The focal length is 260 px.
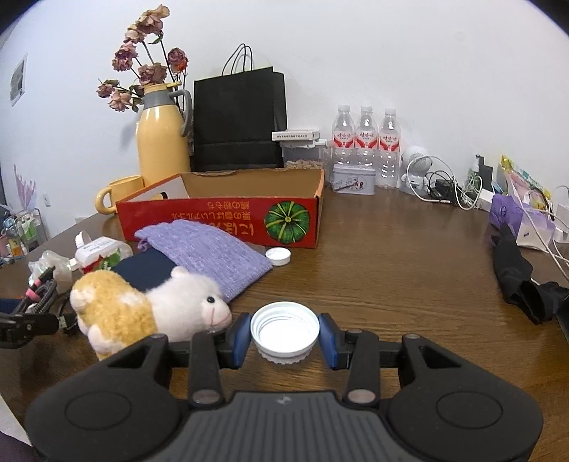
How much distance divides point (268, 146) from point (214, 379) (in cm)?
65.3

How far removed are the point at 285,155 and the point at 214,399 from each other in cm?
64.5

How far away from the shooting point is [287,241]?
352 millimetres

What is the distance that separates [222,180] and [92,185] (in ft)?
3.08

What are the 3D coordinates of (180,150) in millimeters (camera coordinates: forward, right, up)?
(598, -268, 269)

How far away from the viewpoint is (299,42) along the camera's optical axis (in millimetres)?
574

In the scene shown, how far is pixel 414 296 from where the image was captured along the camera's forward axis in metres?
0.25

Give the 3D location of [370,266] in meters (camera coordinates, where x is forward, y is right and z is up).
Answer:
(0.309, 0.103, -0.012)

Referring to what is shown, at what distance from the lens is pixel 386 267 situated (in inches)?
12.03

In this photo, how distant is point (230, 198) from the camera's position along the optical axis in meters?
0.33

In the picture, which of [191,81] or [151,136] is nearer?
[151,136]

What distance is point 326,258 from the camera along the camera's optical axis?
32.8 centimetres

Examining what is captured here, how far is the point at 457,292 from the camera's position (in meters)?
0.25

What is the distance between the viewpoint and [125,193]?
0.55m

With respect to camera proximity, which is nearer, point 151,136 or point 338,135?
point 151,136

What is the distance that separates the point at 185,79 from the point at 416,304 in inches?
35.87

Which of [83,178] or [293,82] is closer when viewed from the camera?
[293,82]

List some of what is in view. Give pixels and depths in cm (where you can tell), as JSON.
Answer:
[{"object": "yellow thermos", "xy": [162, 142], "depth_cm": 55.9}, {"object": "purple knitted pouch", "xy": [213, 252], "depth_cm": 27.9}, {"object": "black umbrella", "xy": [519, 277]}, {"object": "white bottle cap", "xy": [285, 332], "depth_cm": 12.7}, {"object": "tin", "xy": [354, 180], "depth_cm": 60.3}, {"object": "plush sheep", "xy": [149, 313], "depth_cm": 16.3}]
